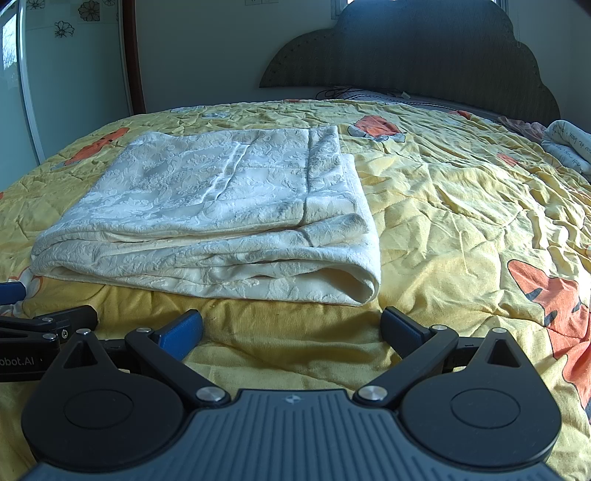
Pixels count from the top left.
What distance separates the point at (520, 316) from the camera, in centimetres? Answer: It's about 12.4 cm away.
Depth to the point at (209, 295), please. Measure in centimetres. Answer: Looks like 14.8 cm.
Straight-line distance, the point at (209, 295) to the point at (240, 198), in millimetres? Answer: Close to 79 mm.
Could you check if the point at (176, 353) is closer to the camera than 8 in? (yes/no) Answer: yes
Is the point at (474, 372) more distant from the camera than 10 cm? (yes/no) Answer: no
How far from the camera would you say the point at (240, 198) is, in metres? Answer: Its depth is about 0.196 m.
